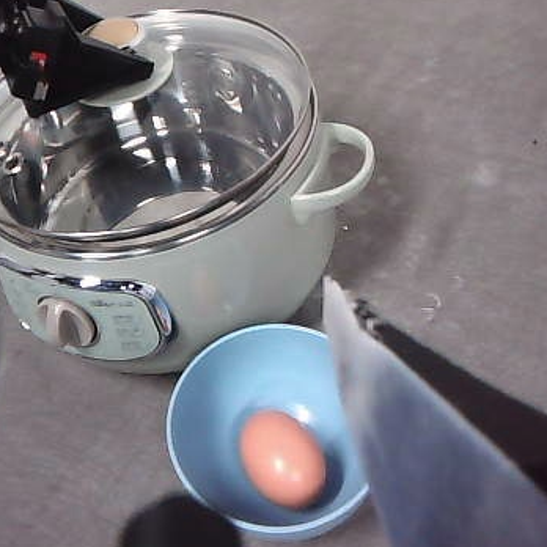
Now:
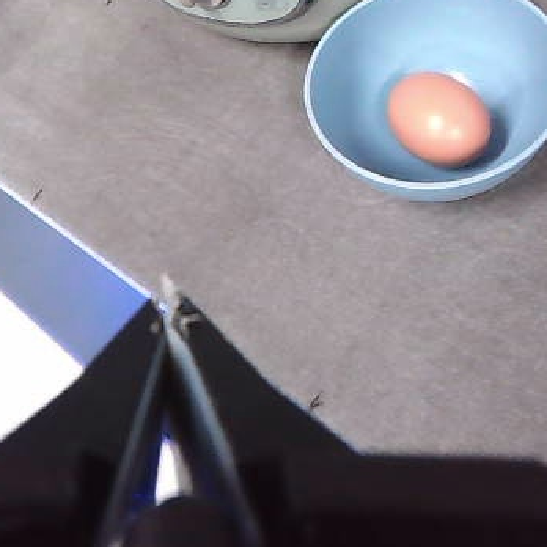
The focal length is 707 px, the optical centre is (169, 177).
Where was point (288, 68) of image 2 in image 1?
[153, 396]
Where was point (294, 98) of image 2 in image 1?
[159, 428]
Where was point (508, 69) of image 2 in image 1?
[340, 405]
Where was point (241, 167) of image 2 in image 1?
[109, 504]
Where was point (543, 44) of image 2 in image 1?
hidden
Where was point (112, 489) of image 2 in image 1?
on the gripper
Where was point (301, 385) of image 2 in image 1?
out of view
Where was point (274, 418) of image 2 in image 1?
on the gripper
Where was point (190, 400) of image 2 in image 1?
on the gripper
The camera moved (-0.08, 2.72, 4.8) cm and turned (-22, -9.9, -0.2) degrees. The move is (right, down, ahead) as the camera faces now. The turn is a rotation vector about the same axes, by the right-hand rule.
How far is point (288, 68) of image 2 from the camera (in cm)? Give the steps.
Match in image 1: (153, 396)
Lens distortion: small
Corrected for the turn = (153, 396) rotated by (22, 9.9, 0.2) degrees = (275, 118)
Shift in y = 118 - 68 = 50 px
Pixels from centre = 118 - 177 = -59 px
Depth = (focal length * move down - pixels from centre * move ahead) / shift = (707 * 2.72 - (-59) * 4.8) / 50 = (1923.04 - (-283.2)) / 50 = 2206.24 / 50 = 44.1 cm
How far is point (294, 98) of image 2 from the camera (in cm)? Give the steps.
Match in image 1: (159, 428)
Lens distortion: small
Corrected for the turn = (159, 428) rotated by (22, 9.9, 0.2) degrees = (280, 147)
Shift in y = 147 - 98 = 49 px
Pixels from centre = 147 - 177 = -30 px
Depth = (focal length * move down - pixels from centre * move ahead) / shift = (707 * 2.72 - (-30) * 4.8) / 49 = (1923.04 - (-144)) / 49 = 2067.04 / 49 = 42.2 cm
